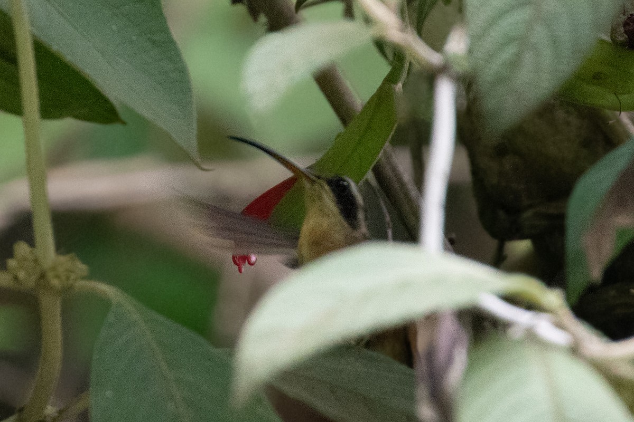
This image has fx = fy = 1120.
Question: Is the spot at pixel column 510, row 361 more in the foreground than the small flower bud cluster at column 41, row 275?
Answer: Yes

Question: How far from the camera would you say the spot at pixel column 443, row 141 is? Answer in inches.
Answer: Approximately 11.4 inches

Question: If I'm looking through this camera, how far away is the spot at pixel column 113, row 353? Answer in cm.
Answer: Approximately 36.2 centimeters

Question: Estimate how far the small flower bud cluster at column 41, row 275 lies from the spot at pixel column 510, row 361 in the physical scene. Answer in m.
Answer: Approximately 0.162 meters

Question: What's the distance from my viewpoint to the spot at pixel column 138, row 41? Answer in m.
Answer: Approximately 0.384 meters

